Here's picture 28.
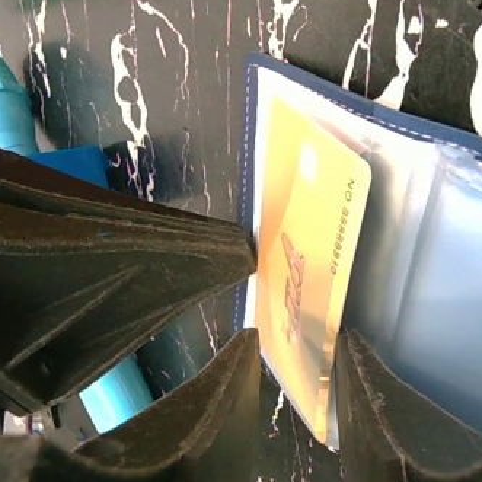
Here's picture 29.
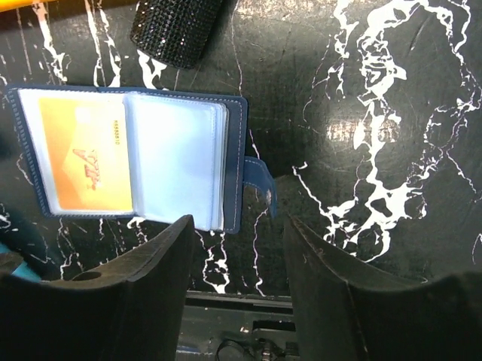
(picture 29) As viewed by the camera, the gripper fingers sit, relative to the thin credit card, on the right.
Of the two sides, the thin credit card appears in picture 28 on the right.
